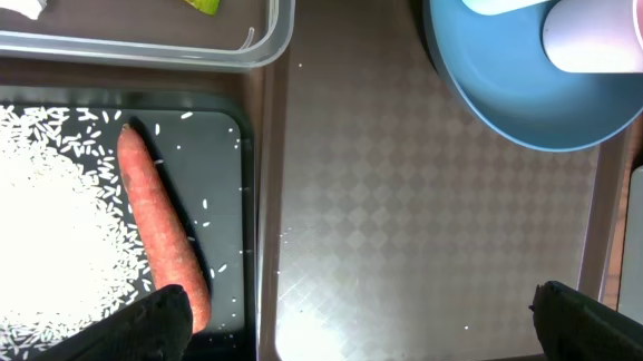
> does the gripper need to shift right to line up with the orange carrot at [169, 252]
Nope
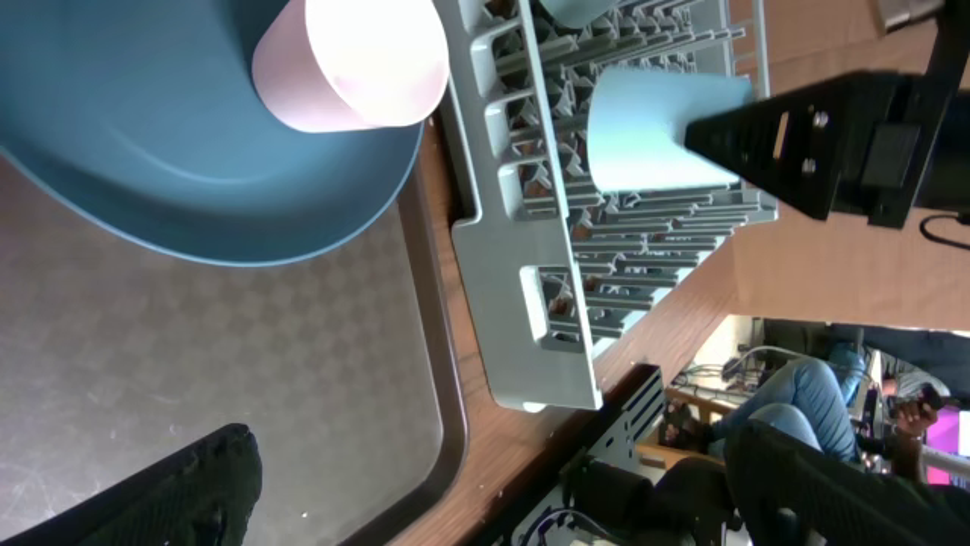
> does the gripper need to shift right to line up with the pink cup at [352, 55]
Nope
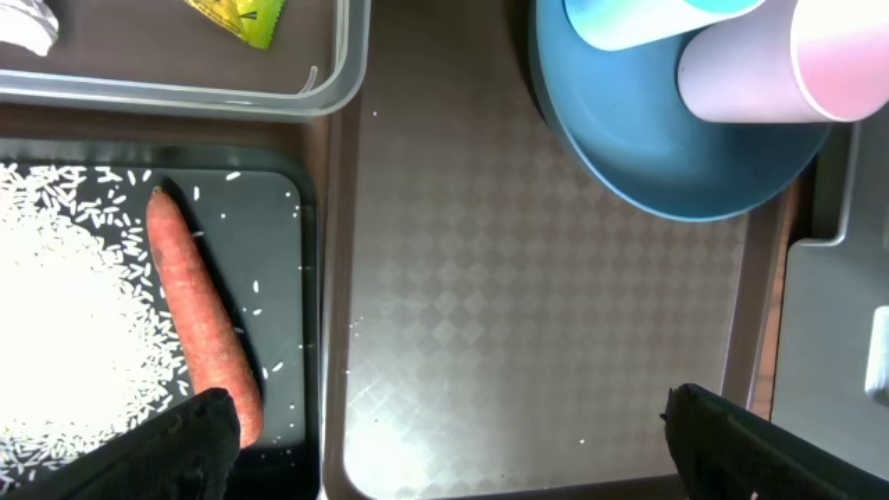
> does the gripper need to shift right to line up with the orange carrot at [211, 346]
Nope
